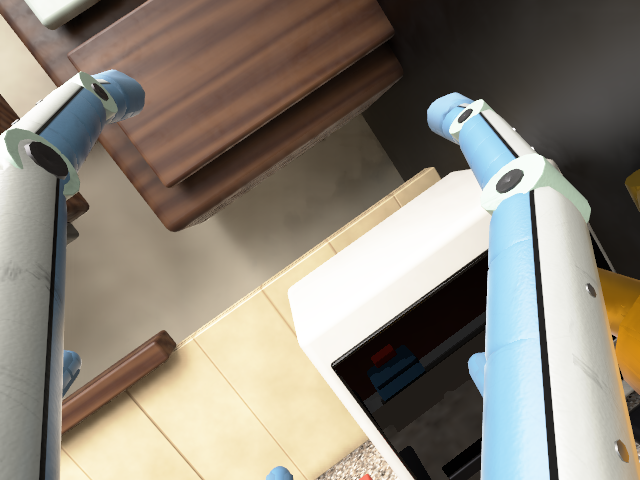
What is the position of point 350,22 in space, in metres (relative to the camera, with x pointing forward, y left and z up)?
(0.719, -0.057, 0.404)

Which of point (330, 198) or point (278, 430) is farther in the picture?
point (330, 198)

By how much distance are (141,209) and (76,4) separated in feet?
2.081

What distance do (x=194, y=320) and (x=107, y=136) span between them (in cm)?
69.5

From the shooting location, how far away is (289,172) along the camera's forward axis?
1.246 m

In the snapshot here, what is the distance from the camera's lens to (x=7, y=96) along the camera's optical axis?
43.88 inches

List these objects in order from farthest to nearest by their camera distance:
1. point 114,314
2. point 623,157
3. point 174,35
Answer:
point 114,314
point 174,35
point 623,157

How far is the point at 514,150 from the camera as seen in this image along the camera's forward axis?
0.081 metres

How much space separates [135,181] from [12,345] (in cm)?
78.4

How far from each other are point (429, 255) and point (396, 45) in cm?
46.5

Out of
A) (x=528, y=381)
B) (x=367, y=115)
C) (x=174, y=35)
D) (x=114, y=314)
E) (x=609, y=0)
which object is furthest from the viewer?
(x=114, y=314)

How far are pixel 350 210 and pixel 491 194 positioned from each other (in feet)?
3.986

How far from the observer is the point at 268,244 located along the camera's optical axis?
1.261 m

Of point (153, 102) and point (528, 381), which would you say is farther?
point (153, 102)

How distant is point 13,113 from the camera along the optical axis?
78.8 centimetres

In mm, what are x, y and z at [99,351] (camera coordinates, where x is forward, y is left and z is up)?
(1224, 697, -352)

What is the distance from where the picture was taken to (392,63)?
787 millimetres

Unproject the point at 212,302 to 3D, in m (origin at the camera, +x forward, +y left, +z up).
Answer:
(1.256, 0.349, -0.203)

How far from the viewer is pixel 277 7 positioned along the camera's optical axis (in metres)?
0.699

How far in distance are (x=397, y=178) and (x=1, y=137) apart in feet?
4.222

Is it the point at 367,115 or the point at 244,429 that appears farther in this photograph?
the point at 367,115

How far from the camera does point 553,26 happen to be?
1.451 feet

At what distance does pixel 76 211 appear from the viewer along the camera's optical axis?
788mm
